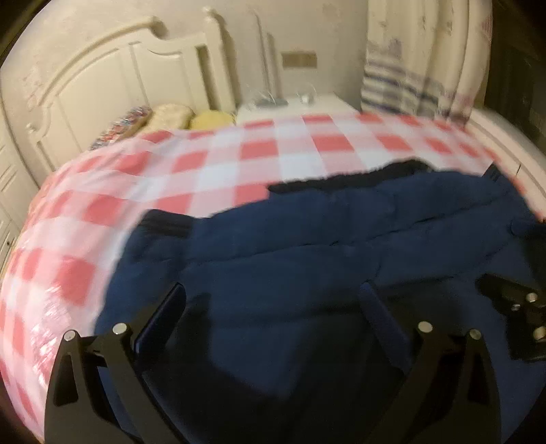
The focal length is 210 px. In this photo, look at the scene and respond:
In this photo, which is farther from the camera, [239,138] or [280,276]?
[239,138]

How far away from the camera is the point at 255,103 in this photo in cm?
85.3

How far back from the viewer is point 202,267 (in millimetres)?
122

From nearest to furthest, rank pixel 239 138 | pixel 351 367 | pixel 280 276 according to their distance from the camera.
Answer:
pixel 351 367 → pixel 280 276 → pixel 239 138

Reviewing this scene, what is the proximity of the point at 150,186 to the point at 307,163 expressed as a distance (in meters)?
0.23

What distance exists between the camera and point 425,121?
0.35 meters

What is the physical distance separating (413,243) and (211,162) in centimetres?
27.4

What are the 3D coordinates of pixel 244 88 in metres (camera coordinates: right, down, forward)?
(-0.133, -0.662, 0.848)

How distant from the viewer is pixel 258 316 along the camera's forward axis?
0.323 feet

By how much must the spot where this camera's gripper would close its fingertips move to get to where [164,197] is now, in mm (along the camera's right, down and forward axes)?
(-141, -72, 120)

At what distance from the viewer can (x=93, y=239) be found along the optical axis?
18.9 centimetres

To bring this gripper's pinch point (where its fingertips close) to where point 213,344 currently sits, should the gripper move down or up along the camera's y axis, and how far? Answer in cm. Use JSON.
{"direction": "down", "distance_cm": 2.8}

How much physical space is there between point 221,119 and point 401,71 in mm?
773

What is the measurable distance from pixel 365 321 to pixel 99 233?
0.29 metres

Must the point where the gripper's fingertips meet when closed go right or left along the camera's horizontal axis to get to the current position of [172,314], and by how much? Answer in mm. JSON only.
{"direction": "left", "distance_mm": 49}

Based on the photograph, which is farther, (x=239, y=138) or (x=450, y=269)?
(x=239, y=138)

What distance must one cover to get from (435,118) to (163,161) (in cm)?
68.3

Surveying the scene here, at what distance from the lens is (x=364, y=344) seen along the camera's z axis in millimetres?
87

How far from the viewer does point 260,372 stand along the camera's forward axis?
84 mm

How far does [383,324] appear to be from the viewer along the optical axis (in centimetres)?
7.7

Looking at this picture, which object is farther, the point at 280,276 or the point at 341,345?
the point at 280,276

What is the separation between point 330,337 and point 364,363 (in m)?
0.02

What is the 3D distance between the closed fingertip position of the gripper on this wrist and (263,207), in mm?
49

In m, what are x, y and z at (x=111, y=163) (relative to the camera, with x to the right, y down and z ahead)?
(-0.275, -0.108, 0.272)

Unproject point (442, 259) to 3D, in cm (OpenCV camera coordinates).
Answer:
(11.1, 2.1, 10.3)

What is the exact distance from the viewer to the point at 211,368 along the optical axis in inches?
3.37

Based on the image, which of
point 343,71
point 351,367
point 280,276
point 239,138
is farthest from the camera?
point 343,71
